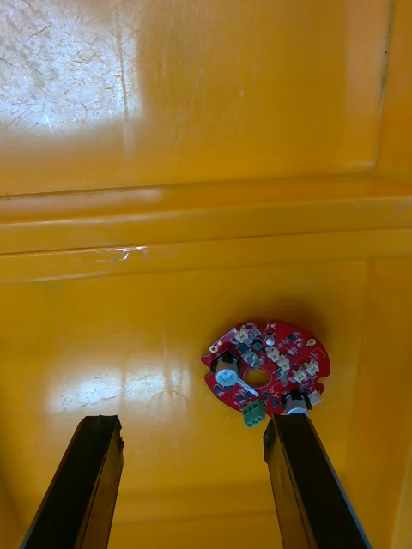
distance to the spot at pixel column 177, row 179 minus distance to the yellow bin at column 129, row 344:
-3.8 centimetres
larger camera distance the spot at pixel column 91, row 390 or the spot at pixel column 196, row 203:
The spot at pixel column 91, row 390
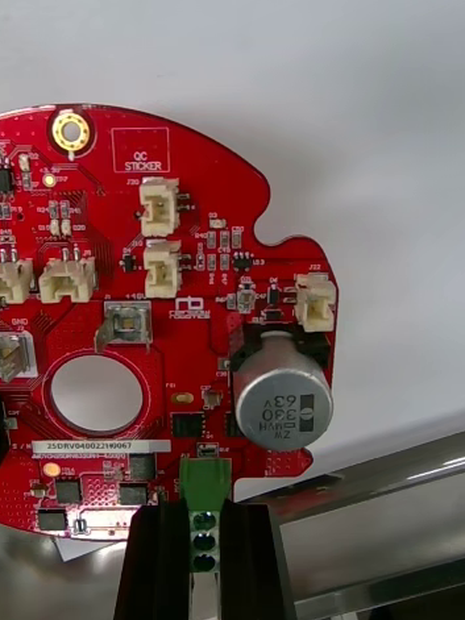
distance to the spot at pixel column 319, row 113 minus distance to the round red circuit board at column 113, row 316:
2.0 centimetres
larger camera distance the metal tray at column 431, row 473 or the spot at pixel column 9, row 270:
The metal tray at column 431, row 473
